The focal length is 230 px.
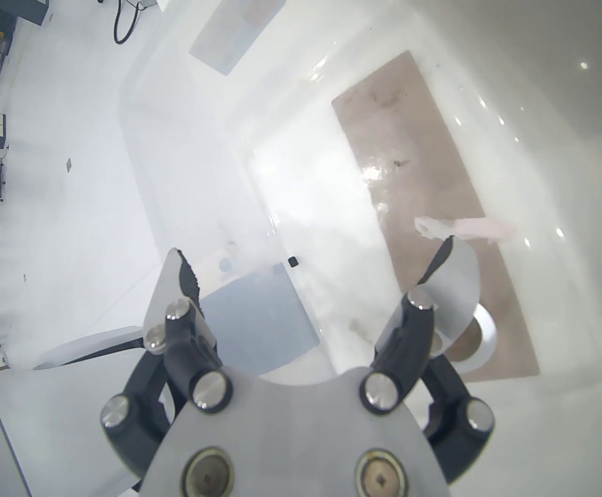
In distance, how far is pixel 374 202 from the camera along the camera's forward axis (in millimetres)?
157

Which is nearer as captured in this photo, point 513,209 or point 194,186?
point 513,209

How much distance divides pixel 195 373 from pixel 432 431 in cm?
7.4

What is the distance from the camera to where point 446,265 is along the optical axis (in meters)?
0.084

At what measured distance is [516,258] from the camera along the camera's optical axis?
0.121 meters

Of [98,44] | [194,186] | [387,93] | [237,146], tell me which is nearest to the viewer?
[387,93]

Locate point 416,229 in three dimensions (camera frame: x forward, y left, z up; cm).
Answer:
(14.5, -7.6, 0.6)

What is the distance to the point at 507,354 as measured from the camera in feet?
0.407

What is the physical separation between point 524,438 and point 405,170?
18.3 cm

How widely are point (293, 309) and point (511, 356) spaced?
149mm

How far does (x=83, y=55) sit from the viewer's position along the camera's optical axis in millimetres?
1965

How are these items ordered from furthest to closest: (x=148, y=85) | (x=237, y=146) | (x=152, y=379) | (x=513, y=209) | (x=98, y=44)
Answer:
(x=98, y=44), (x=148, y=85), (x=237, y=146), (x=513, y=209), (x=152, y=379)

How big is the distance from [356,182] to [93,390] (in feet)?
1.388

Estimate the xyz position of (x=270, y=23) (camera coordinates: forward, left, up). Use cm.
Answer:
(19.0, 2.7, 19.1)

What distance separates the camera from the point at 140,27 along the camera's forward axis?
4.944 feet

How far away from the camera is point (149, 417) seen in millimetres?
63

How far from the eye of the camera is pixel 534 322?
0.387ft

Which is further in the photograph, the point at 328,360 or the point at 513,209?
the point at 328,360

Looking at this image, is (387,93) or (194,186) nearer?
(387,93)

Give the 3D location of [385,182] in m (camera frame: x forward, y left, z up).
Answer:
(0.153, -0.058, 0.039)

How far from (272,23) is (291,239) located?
0.192 metres

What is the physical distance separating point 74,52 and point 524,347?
12.345 feet

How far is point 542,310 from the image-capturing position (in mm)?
116
